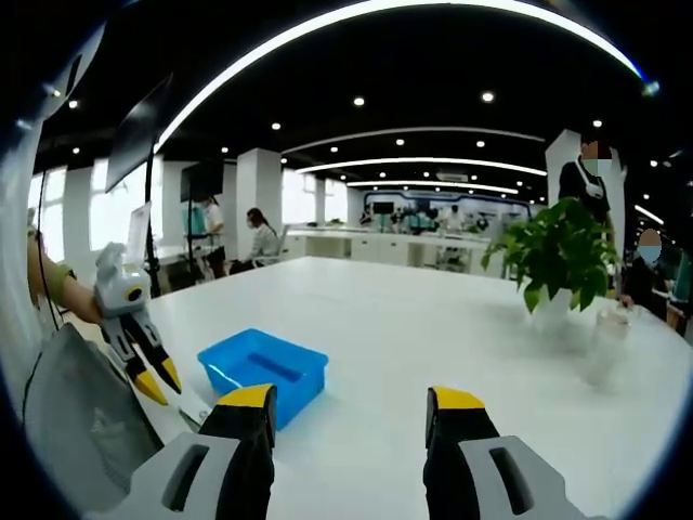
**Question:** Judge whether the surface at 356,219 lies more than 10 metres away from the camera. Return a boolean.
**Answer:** false

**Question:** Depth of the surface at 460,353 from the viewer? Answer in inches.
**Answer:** 15.2 inches

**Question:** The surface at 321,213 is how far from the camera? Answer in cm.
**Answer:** 509.9 centimetres

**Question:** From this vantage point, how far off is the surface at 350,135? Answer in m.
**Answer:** 3.503 metres

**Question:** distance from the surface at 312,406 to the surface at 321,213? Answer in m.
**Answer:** 5.142 metres

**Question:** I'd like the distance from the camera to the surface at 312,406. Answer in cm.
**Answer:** 26.9 centimetres

